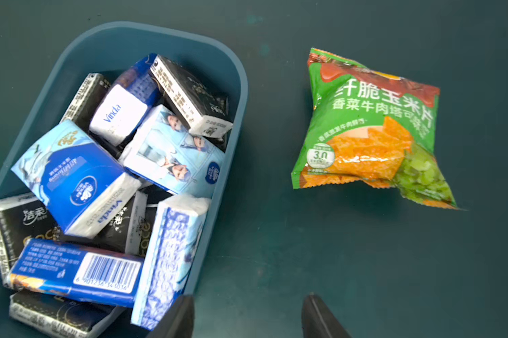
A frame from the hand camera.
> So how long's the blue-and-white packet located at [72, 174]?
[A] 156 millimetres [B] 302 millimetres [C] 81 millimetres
[C]
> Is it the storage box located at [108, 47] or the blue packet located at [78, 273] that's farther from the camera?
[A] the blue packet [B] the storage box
[B]
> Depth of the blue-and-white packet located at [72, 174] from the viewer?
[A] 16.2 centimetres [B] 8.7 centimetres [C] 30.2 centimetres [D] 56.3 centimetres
[A]
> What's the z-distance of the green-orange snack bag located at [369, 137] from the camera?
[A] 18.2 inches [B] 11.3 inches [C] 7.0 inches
[C]
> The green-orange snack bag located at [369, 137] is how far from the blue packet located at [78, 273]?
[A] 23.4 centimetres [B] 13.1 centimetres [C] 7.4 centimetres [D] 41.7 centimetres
[A]
